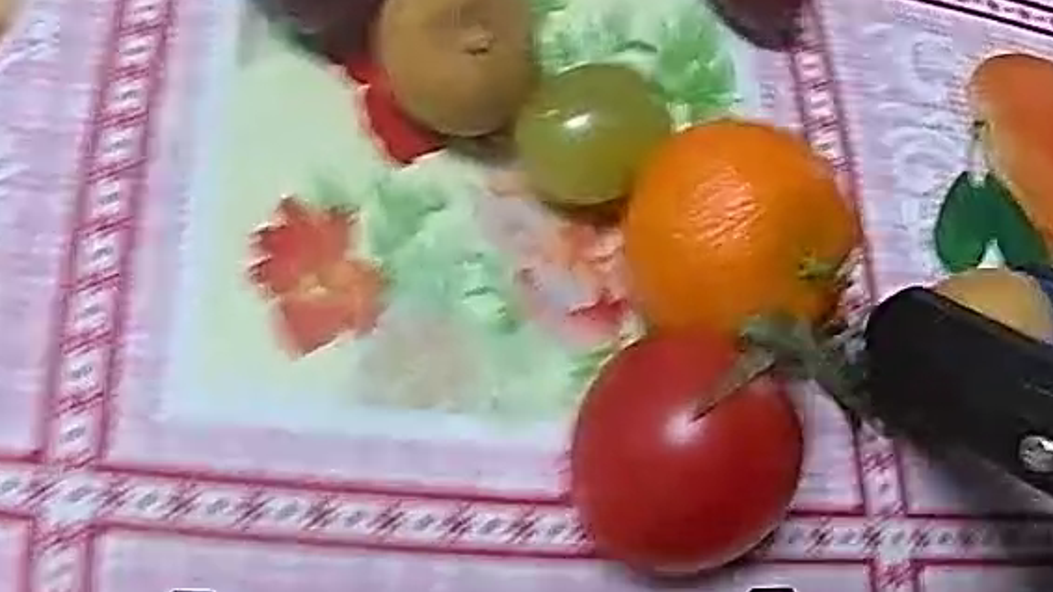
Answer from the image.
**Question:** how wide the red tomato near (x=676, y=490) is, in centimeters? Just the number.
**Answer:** 3.0

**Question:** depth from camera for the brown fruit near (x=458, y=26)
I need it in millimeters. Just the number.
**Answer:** 166

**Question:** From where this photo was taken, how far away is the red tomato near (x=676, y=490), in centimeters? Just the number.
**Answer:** 14.0

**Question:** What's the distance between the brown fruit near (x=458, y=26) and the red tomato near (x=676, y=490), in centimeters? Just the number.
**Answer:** 7.4

